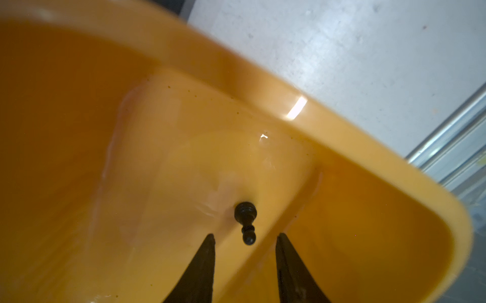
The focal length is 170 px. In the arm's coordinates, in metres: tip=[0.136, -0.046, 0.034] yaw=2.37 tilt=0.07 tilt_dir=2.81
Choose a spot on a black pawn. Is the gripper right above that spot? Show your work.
Black pawn: at (245, 210)
Going straight down, the gripper lands at: (241, 228)
Error right in the picture ≈ 0.004 m
Error up in the picture ≈ 0.002 m
Picture right, in the arm's axes = (cos(yaw), sin(yaw)) = (cos(2.37), sin(2.37)) = (-0.717, 0.697)
Picture up, in the arm's axes = (-sin(yaw), cos(yaw)) = (-0.697, -0.717)
Move = error right * picture right + error up * picture up = 0.004 * (-0.717, 0.697) + 0.002 * (-0.697, -0.717) = (-0.004, 0.001) m
Target = tip + move = (0.136, -0.046) + (-0.004, 0.001) = (0.132, -0.045) m
Distance to move = sqrt((-0.004)^2 + 0.001^2) = 0.004 m
Lined up (within 0.02 m)? 0.004 < 0.02, so yes
